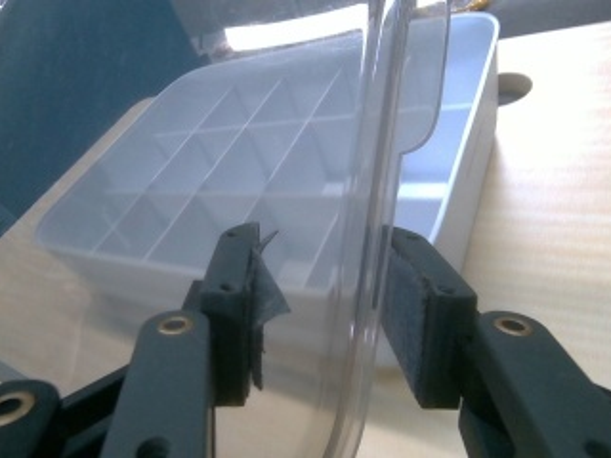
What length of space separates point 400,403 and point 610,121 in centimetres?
23.2

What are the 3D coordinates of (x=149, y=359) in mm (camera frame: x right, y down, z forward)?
(-24, 20, 63)

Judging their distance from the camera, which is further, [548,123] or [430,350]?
[548,123]

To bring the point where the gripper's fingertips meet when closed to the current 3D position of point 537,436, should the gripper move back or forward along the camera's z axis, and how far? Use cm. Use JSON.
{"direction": "back", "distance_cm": 6.0}

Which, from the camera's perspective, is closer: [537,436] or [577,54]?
[537,436]

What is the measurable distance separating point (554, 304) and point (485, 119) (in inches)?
4.39

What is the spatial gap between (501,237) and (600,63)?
0.18 metres

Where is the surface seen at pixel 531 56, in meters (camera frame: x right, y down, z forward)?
(0.191, -0.146, 0.361)

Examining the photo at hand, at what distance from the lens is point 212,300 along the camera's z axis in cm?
7.6

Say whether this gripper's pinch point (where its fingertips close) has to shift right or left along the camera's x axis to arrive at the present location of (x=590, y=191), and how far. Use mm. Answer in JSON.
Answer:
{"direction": "right", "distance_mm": 167}

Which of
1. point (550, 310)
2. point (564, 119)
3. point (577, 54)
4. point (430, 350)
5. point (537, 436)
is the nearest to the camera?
point (537, 436)

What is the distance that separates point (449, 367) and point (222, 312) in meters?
0.04

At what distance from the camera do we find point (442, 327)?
7.7cm

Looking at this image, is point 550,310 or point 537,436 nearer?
point 537,436

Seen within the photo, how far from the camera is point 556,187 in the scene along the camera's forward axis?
0.27 metres

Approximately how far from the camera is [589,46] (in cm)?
34.2

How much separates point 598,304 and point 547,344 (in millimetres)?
178

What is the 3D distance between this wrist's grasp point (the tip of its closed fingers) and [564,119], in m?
0.27

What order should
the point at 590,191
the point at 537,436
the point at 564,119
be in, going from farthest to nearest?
the point at 564,119 > the point at 590,191 > the point at 537,436

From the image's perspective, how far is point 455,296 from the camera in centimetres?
7.6

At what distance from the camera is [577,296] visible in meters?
0.22

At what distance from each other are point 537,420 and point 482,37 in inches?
10.60

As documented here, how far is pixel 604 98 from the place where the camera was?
0.984ft

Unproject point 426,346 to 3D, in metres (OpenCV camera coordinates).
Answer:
(0.022, 0.022, 0.079)

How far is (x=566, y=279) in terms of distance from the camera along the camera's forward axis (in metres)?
0.23

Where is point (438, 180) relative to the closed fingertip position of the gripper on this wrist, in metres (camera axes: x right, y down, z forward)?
(0.092, -0.041, 0.188)

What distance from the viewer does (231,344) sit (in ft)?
0.25
